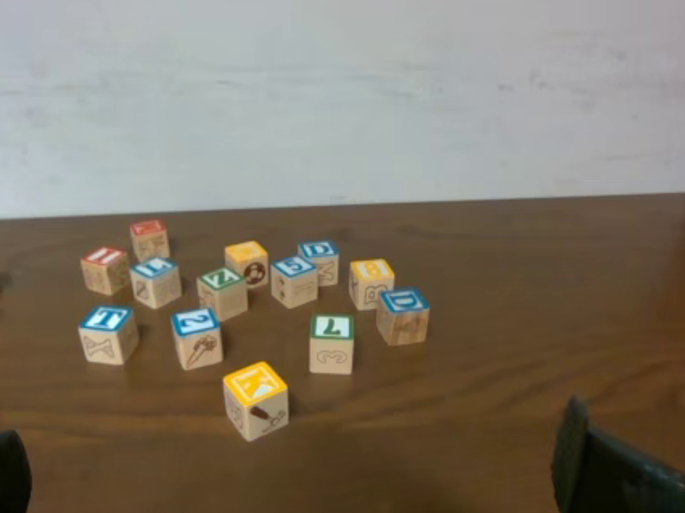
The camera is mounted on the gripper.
Q1. From the umbrella-marked cube at [404, 311], in which camera directions and by how much does the block at [253, 386] lie? Left/right, up/down, forward/back please.
A1. 105 mm to the left, then 41 mm down, then 69 mm back

Q2. Is the umbrella-marked cube at [404, 311] thinner than 90 mm across? Answer yes or no.
A2. yes

